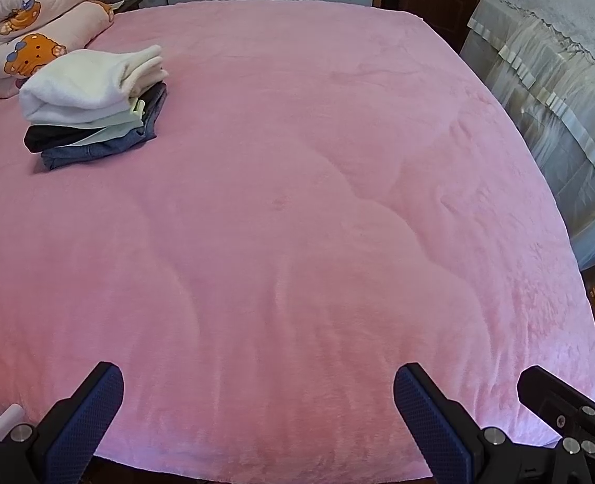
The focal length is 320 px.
[request] Range to the bed located at (282, 234)? Use mm. Just the number.
[reply] 472
[request] Which one is closer up, the spot at pixel (349, 57) or the spot at pixel (221, 412)?
[reply] spot at pixel (221, 412)
[request] Estimate the camera's range to the spot at pixel (123, 365). Use mm. Just the number.
[reply] 348
